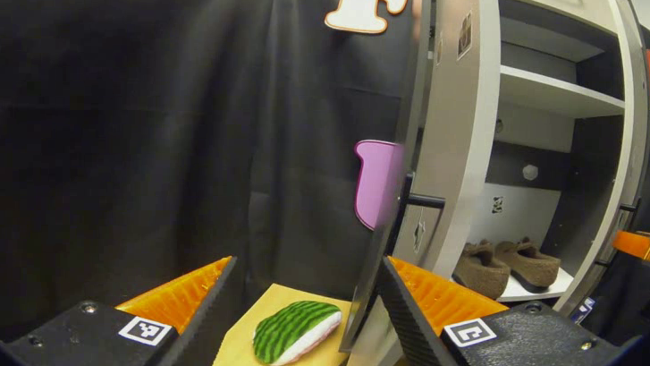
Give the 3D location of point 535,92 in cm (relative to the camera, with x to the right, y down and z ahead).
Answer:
(41.0, -17.3, 41.8)

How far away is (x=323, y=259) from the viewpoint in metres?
0.882

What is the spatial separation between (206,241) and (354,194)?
424 millimetres

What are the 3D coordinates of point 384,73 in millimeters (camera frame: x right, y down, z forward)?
(164, -324, 698)

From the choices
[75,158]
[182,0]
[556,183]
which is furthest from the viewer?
[556,183]

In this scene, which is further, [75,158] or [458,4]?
[75,158]

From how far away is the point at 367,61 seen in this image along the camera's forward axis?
696 mm

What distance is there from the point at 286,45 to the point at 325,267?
777mm

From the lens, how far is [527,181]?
0.626 m

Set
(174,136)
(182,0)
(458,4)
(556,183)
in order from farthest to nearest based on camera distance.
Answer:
(556,183) → (174,136) → (182,0) → (458,4)

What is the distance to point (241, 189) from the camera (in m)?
0.735

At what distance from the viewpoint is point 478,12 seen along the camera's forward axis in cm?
13.8

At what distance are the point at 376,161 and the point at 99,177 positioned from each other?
0.647m

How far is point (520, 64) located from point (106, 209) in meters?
0.931

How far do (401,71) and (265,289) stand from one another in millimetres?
885

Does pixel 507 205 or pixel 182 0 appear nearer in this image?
pixel 182 0

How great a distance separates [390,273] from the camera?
13.5cm

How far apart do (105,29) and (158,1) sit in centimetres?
11.6

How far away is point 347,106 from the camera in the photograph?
2.445 ft

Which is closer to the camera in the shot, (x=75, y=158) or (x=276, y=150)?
(x=75, y=158)

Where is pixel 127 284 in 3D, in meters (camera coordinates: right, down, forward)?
(-0.344, 0.226, 0.397)

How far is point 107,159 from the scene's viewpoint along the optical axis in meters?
0.320

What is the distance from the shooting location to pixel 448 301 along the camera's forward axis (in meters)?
0.101
